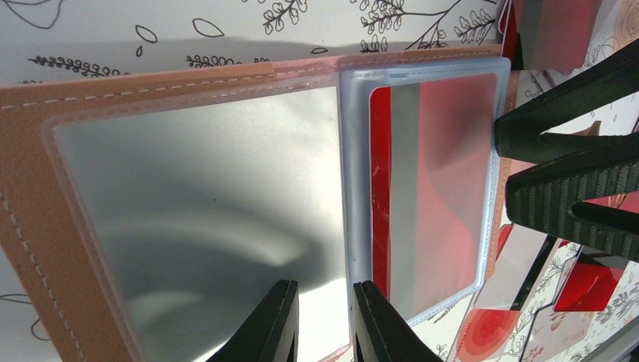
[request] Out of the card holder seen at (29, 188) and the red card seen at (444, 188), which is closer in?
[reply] The card holder.
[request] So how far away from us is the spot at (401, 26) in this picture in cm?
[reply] 9.8 centimetres.
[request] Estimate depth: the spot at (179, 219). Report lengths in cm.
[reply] 7.6 centimetres.
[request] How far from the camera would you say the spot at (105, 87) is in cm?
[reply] 6.3 centimetres.
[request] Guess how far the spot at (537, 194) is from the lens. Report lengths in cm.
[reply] 8.8 centimetres.
